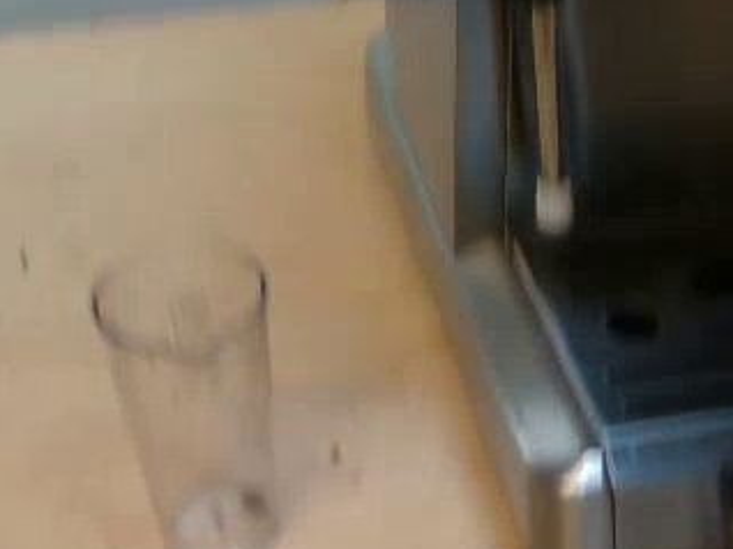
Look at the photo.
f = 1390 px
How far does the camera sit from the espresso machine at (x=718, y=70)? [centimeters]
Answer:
49.5
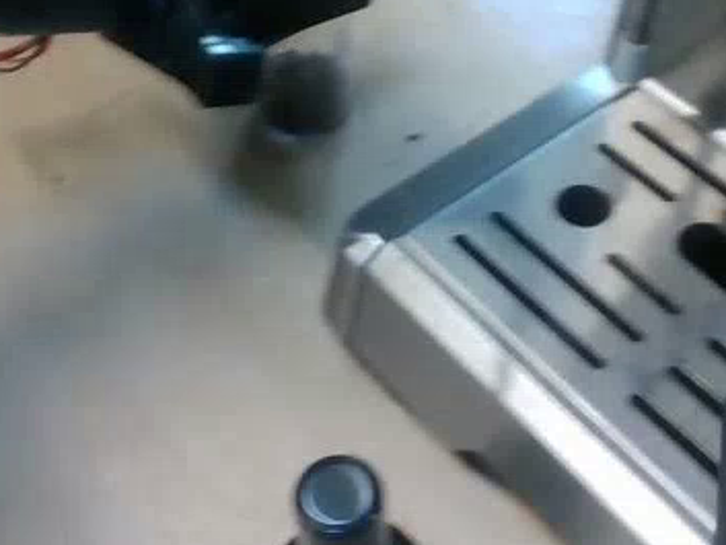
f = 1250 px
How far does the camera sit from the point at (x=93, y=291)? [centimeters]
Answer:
47.3
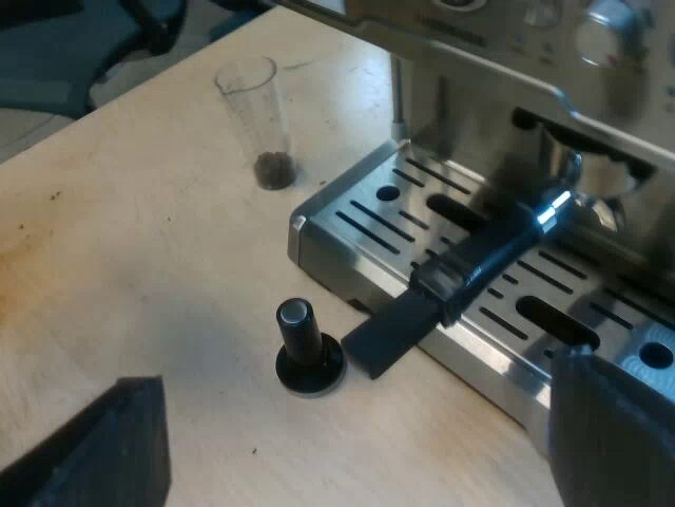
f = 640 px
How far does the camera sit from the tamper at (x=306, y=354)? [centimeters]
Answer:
44.2
